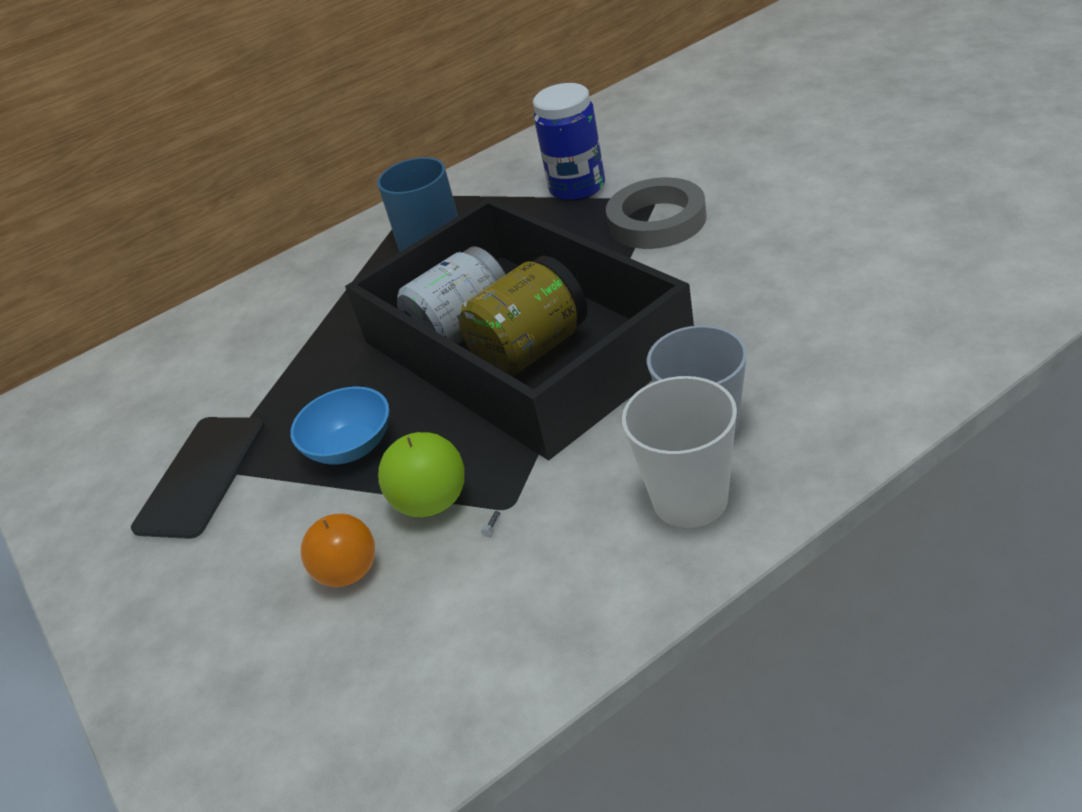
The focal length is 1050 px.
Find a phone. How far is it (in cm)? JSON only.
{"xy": [197, 478], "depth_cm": 100.7}
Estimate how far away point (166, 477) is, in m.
1.017
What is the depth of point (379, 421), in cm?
101.6
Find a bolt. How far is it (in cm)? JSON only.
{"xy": [490, 526], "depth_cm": 88.9}
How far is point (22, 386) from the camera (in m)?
1.202
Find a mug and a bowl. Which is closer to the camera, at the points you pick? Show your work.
Mug: pixel (418, 204), depth: about 119.4 cm
Bowl: pixel (341, 425), depth: about 103.2 cm
Comparison: 103.2 < 119.4
Closer: bowl
